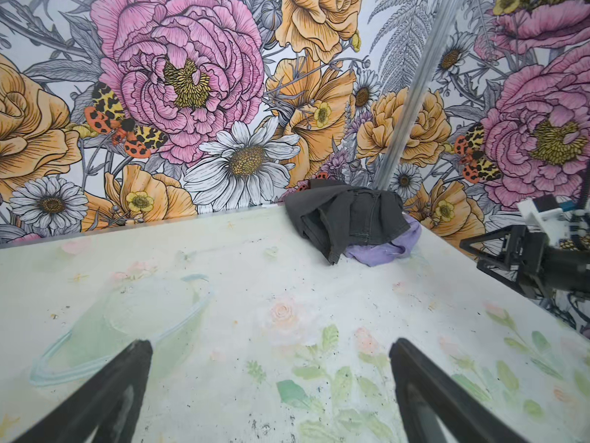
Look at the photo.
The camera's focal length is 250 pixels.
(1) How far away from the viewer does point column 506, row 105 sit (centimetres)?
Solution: 67.2 cm.
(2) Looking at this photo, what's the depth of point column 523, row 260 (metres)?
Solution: 0.403 m.
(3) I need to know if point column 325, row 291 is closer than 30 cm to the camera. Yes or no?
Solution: No.
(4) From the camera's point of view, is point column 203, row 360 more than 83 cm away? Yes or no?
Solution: No.
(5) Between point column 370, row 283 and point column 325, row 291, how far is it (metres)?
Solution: 0.111 m.
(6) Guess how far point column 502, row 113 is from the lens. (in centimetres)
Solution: 68.2 cm.
